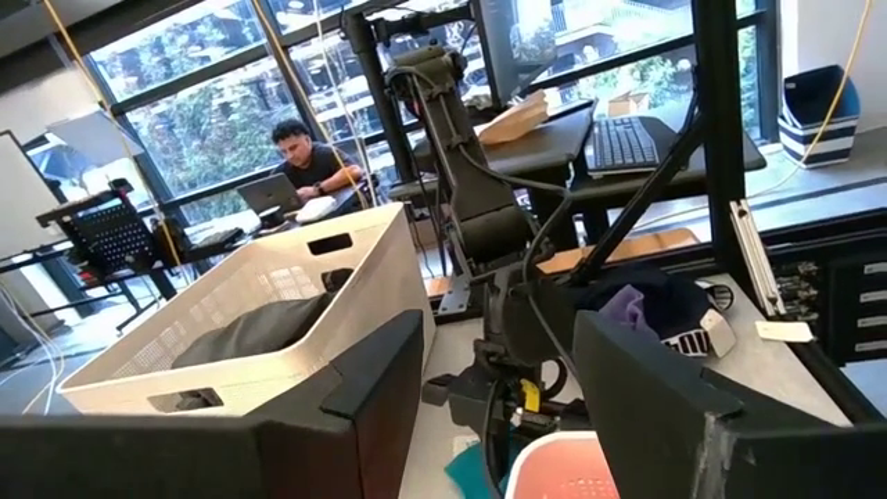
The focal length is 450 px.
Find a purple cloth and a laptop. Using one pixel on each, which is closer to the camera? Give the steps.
Purple cloth: at (624, 309), depth ~ 52.8 cm
Laptop: at (269, 193), depth ~ 233.7 cm
Depths: 52.8 < 233.7
Answer: purple cloth
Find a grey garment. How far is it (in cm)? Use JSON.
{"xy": [269, 327], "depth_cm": 43.9}
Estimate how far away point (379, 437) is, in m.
0.070
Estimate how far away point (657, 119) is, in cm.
115.6
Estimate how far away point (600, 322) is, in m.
0.094
